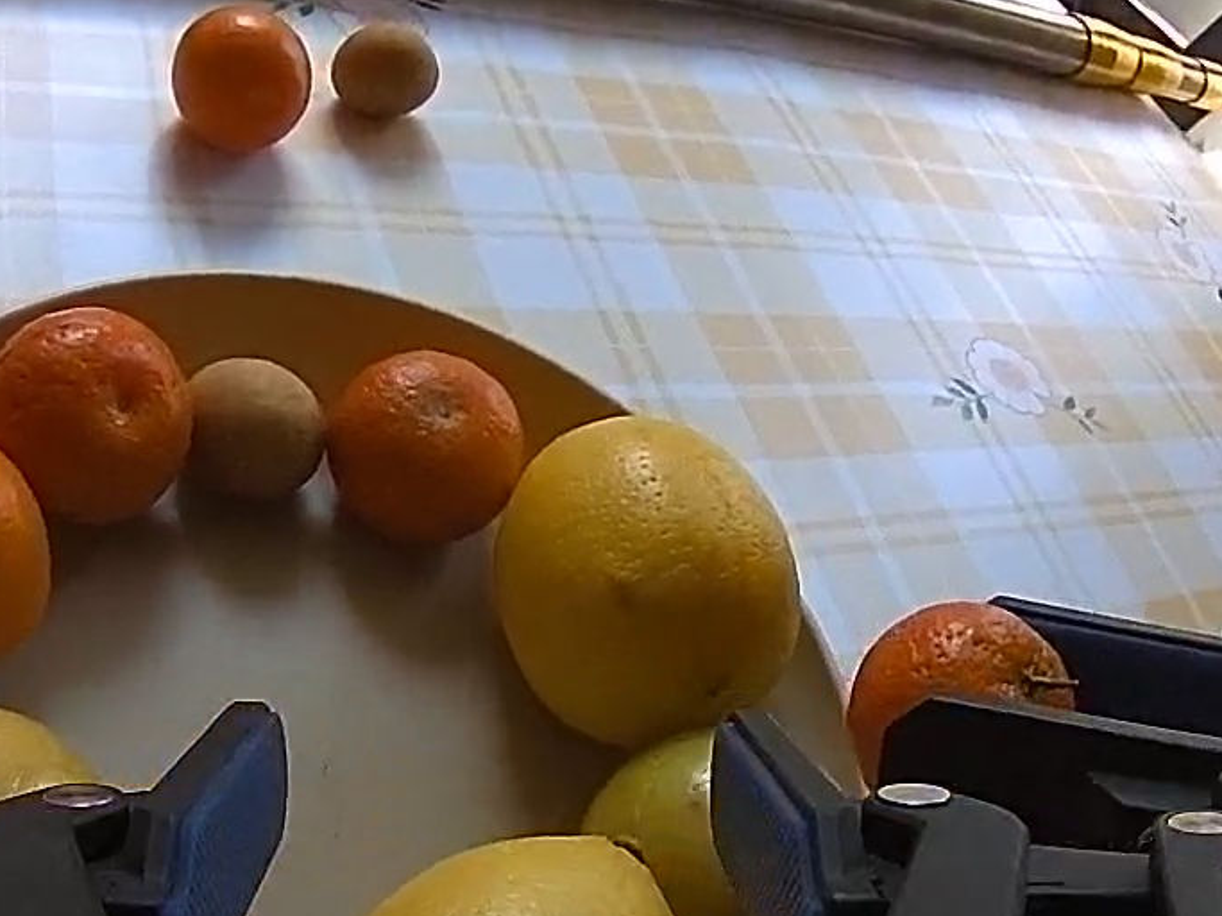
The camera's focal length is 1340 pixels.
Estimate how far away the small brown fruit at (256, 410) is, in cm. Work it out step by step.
Real size ≈ 2.7 cm
Edge pixels: (255, 500), (258, 358)
Apparent size = sqrt((258 - 255)^2 + (500 - 358)^2) = 142 px
Depth = focal length * real size / apparent size = 1340 * 2.7 / 142 = 25.5 cm
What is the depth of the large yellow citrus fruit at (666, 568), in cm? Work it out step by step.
Real size ≈ 5.2 cm
Edge pixels: (502, 623), (783, 530)
Apparent size = sqrt((783 - 502)^2 + (623 - 530)^2) = 296 px
Depth = focal length * real size / apparent size = 1340 * 5.2 / 296 = 23.5 cm
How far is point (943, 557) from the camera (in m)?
0.323
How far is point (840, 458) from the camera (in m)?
0.334
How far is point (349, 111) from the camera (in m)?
0.362
